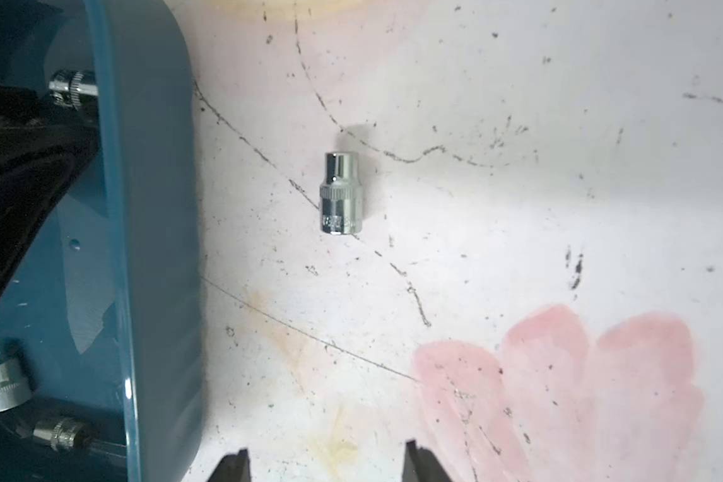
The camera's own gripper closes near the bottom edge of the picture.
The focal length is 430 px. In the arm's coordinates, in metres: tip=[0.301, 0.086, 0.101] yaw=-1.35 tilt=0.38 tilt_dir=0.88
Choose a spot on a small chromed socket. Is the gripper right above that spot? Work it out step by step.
Small chromed socket: pixel (342, 188)
Where the gripper would land: (374, 325)
Offset right in the picture ≈ -0.011 m
Offset up in the picture ≈ 0.055 m
Picture right, in the arm's axes = (cos(yaw), sin(yaw)) = (cos(-1.35), sin(-1.35)) = (0.219, -0.976)
Picture up, in the arm's axes = (-sin(yaw), cos(yaw)) = (0.976, 0.219)
Move = offset right · picture right + offset up · picture up = -0.011 · (0.219, -0.976) + 0.055 · (0.976, 0.219) = (0.051, 0.023) m
New position = tip + move = (0.301, 0.086) + (0.051, 0.023) = (0.352, 0.109) m
Distance to move = √(0.051² + 0.023²) = 0.056 m
Lined up (within 0.02 m)? 0.056 ≥ 0.02, so no
